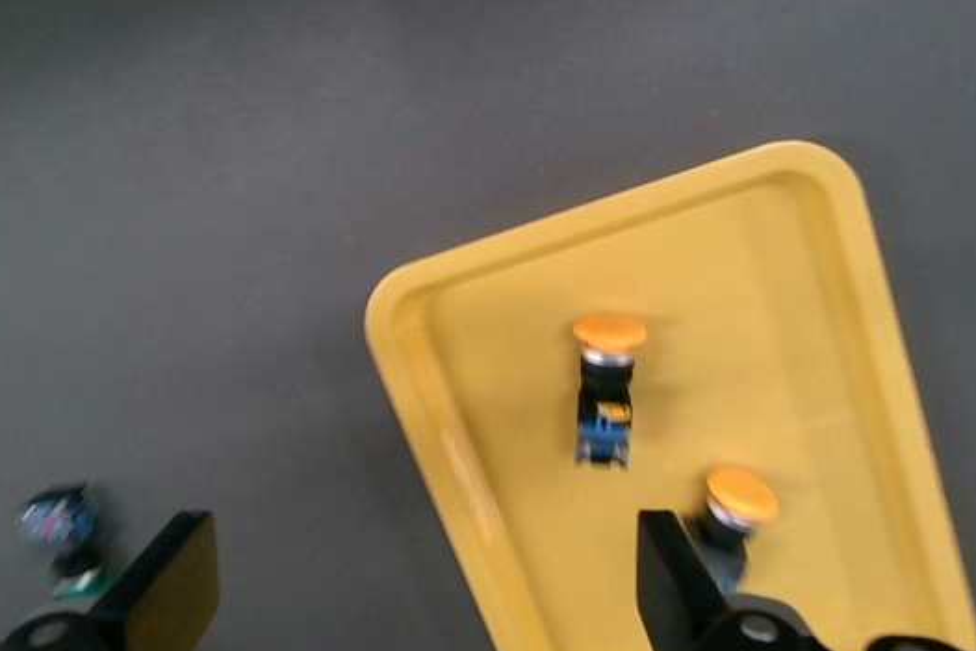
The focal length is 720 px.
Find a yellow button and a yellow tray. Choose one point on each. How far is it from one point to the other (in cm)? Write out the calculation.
Yellow button: pixel (613, 334), depth ≈ 38.8 cm
Yellow tray: pixel (774, 371), depth ≈ 39.8 cm
Offset in the image plane ≈ 9.5 cm
Depth offset = 39.8 - 38.8 = 1.0 cm
Total distance = √(offset in the image plane² + depth offset²) = √(9.5² + 1.0²) = 9.6 cm
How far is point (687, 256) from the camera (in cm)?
39.1
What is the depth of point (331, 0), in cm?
39.6
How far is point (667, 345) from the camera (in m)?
0.41
